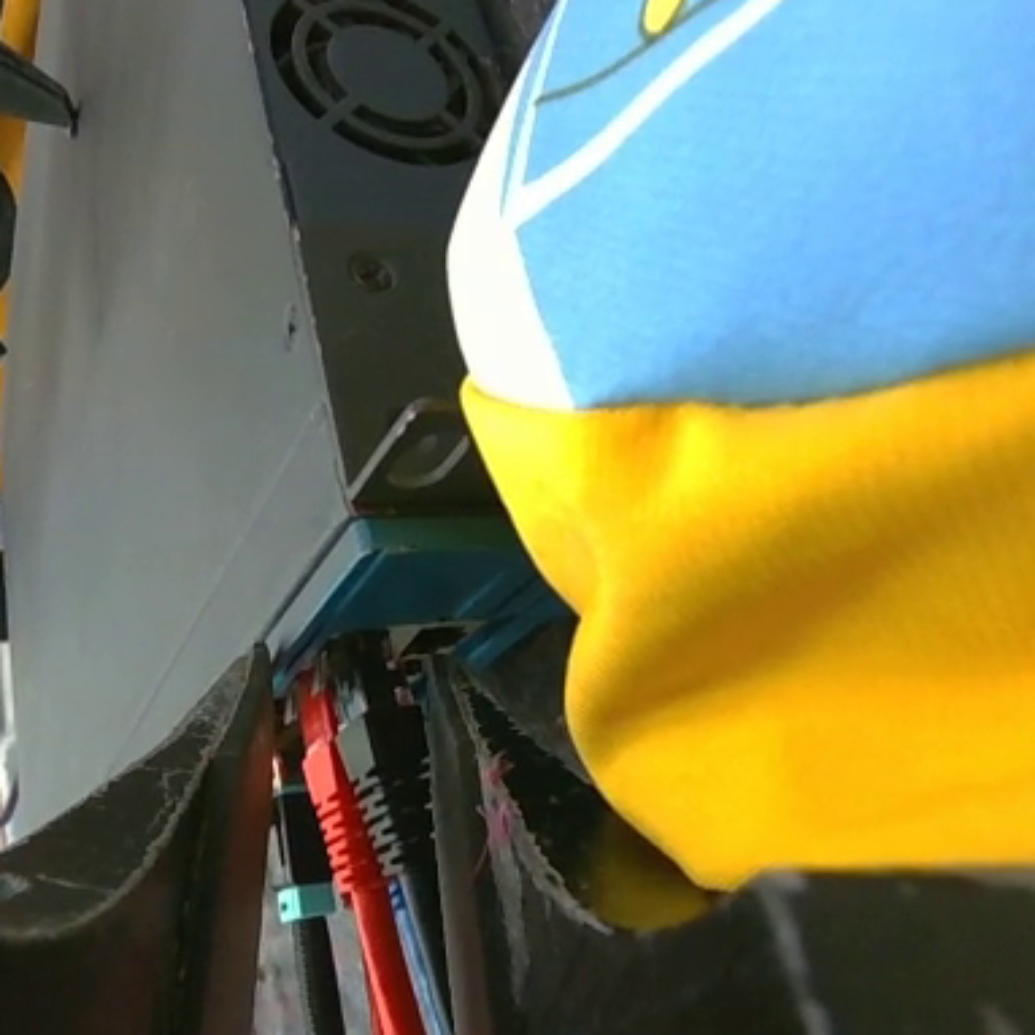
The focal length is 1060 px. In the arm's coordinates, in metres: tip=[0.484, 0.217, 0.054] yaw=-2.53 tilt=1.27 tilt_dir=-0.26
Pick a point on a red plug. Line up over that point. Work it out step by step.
Red plug: at (325, 763)
Where the gripper would land: (366, 680)
Offset right in the picture ≈ -0.012 m
Offset up in the picture ≈ -0.016 m
Picture right, in the arm's axes = (cos(yaw), sin(yaw)) = (cos(-2.53), sin(-2.53)) = (-0.819, -0.574)
Picture up, in the arm's axes = (-sin(yaw), cos(yaw)) = (0.574, -0.819)
Move = offset right × picture right + offset up × picture up = -0.012 × (-0.819, -0.574) + (-0.016) × (0.574, -0.819) = (0.001, 0.020) m
Goal = tip + move = (0.484, 0.217) + (0.001, 0.020) = (0.485, 0.237) m
Length of the move = √(0.001² + 0.020²) = 0.02002 m
Lined up to begin with (within 0.02 m)? 0.02002 ≥ 0.02, so no
